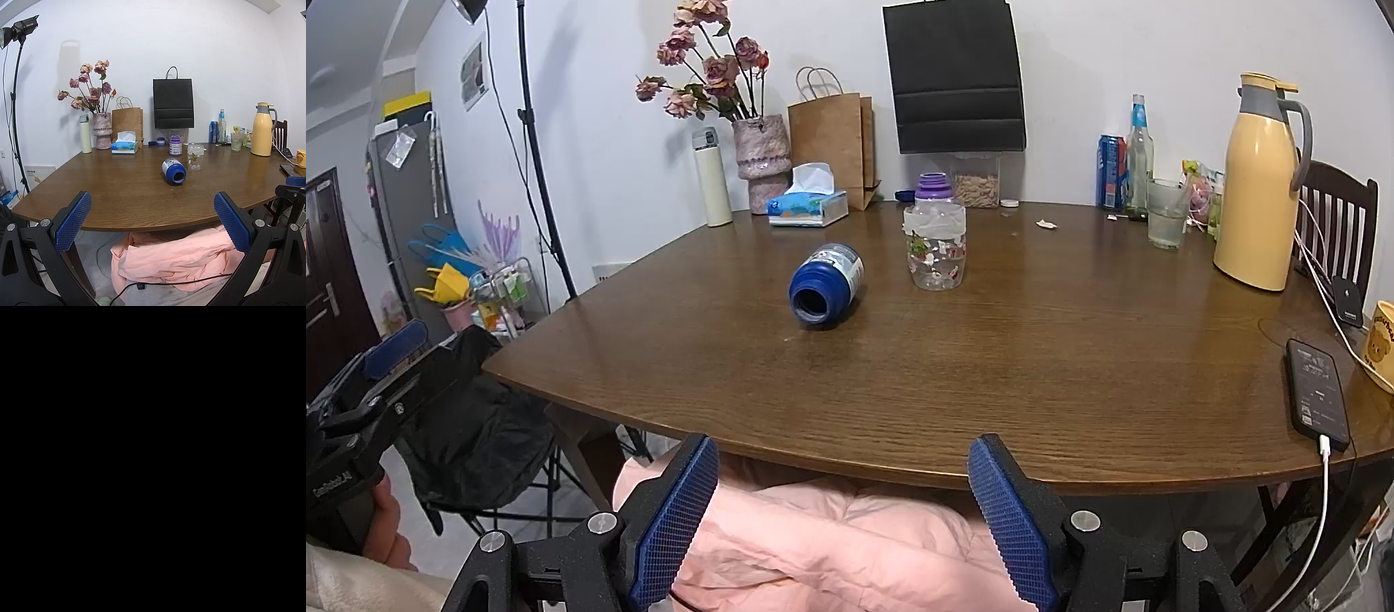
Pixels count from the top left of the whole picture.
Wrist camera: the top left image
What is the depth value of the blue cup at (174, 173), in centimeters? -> 41.2 centimeters.
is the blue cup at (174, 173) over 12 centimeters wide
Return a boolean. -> False
